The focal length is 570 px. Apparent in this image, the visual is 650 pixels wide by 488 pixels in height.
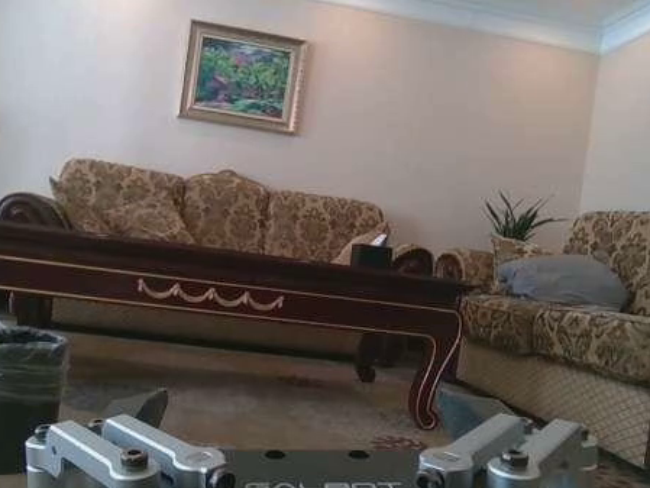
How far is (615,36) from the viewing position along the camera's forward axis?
4.294 meters

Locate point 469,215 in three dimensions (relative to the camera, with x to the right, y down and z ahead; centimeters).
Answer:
(102.0, -20.2, 414.5)

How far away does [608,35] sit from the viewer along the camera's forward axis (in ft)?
14.289

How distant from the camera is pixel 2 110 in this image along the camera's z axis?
137.42 inches

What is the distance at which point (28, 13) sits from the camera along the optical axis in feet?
11.580

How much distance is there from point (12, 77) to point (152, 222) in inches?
56.21

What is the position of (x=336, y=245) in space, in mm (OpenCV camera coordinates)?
(67, 11, 3580)

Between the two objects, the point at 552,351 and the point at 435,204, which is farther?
the point at 435,204

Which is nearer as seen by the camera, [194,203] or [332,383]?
[332,383]

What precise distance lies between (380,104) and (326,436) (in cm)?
285.8

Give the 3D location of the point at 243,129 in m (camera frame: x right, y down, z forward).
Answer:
(-0.551, -0.771, 3.834)

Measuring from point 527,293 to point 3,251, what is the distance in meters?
1.972

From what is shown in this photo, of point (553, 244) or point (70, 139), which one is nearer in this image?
point (70, 139)

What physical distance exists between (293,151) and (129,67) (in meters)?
1.208

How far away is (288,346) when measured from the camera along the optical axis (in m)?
2.950

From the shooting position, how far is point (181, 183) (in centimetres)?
348.3

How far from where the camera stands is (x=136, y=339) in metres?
2.806

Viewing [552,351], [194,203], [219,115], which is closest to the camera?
[552,351]

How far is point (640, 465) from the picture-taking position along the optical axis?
5.439 ft

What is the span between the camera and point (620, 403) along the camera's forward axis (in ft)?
5.773

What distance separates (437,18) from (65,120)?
2.648 meters

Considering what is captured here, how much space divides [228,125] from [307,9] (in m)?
0.968

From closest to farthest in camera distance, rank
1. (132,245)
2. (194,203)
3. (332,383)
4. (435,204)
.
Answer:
(132,245) < (332,383) < (194,203) < (435,204)
